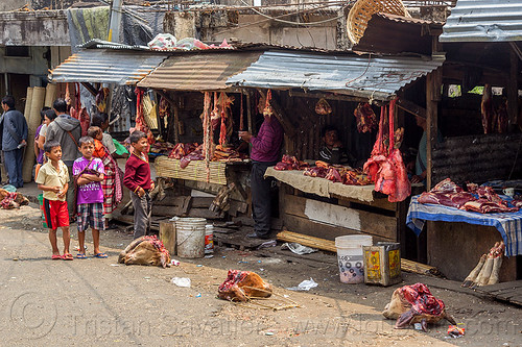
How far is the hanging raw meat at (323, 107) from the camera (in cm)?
1127.3
